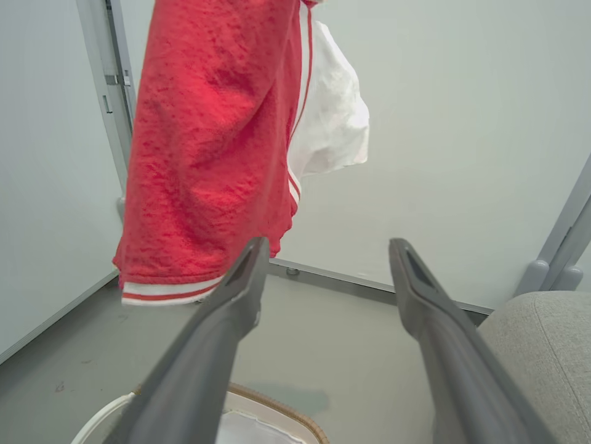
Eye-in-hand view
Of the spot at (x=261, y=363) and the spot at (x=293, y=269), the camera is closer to the spot at (x=261, y=363).
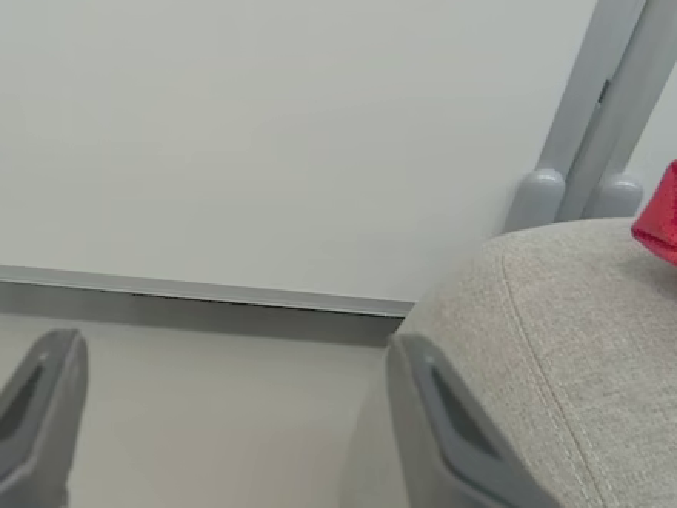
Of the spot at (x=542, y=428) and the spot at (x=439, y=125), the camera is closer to the spot at (x=542, y=428).
